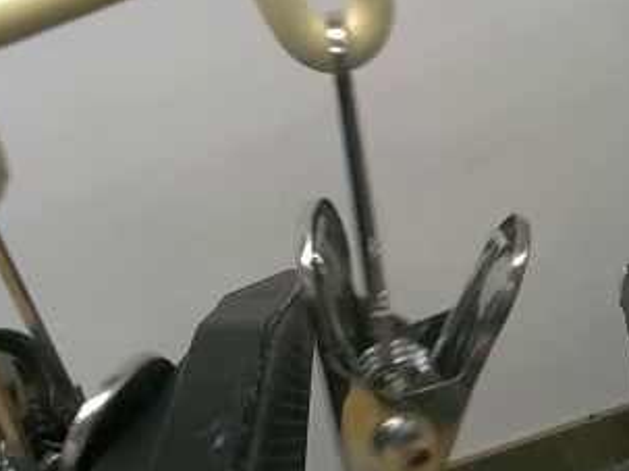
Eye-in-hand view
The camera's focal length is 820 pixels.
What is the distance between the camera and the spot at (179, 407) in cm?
I'd estimate 7.3 centimetres.
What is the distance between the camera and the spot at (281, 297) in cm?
I'd estimate 9.1 centimetres.
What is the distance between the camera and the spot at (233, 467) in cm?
I'd estimate 6.6 centimetres.
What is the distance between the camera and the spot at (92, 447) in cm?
I'd estimate 7.6 centimetres.
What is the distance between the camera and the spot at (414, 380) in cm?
I'd estimate 10.9 centimetres.
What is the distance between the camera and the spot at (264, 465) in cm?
I'd estimate 7.0 centimetres.
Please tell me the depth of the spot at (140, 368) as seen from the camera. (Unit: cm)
About 8.4 centimetres from the camera.
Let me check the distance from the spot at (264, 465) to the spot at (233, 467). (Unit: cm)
approx 0.5 centimetres
